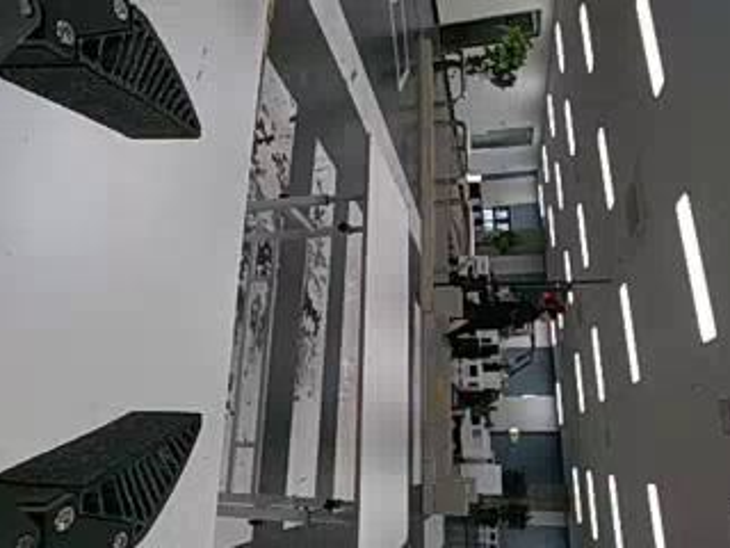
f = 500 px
Prompt: What is the distance between the camera and the spot at (706,446)? Measure in m. Format: JSON
Response: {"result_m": 4.05}

Prompt: does the camera sit more than 0.2m from the spot at (99,323)
Format: JSON
Response: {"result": true}

Prompt: Depth estimate for the spot at (633,480), please. Measure in m. Format: JSON
Response: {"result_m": 6.54}

Prompt: How far back from the lens is the spot at (676,405)? Measure in m. Format: JSON
Response: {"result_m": 4.76}

Prompt: Depth comparison between the spot at (142,254) and the spot at (432,457): which is farther? Format: JSON
Response: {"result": "spot at (432,457)"}

Prompt: Please verify whether the lens is less than 1.3m from the spot at (151,327). Format: JSON
Response: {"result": true}

